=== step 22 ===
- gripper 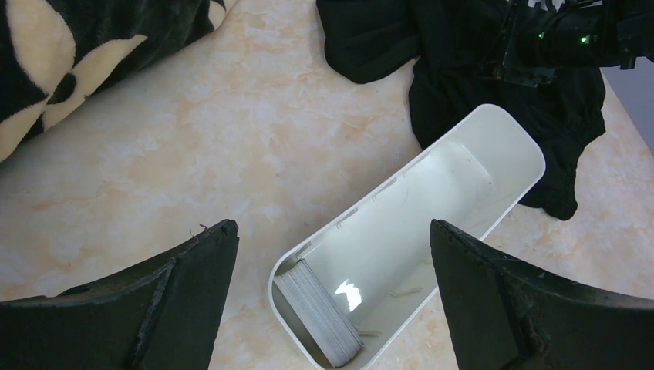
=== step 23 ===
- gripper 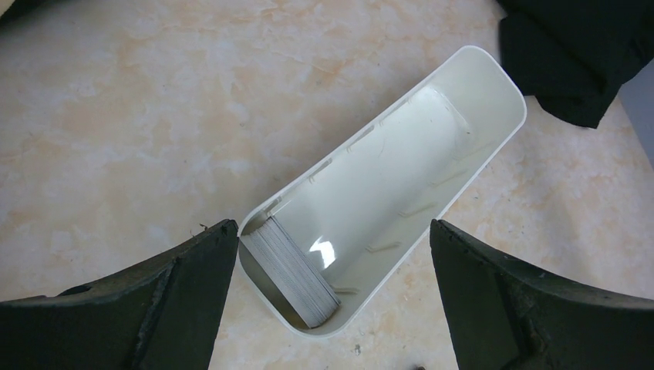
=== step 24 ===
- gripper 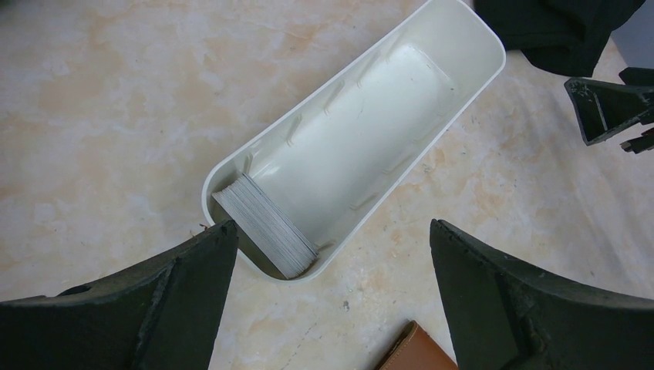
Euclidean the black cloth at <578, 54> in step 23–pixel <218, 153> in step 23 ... 0.488 m
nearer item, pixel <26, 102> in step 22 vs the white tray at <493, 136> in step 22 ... pixel <26, 102> in step 22
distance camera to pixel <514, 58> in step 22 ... 0.384 m
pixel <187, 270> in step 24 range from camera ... 0.099 m
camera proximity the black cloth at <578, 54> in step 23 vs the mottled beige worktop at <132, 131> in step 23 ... the mottled beige worktop
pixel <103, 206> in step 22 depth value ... 0.303 m
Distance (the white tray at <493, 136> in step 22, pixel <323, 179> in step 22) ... 0.216 m
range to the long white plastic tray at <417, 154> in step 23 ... 0.384 m
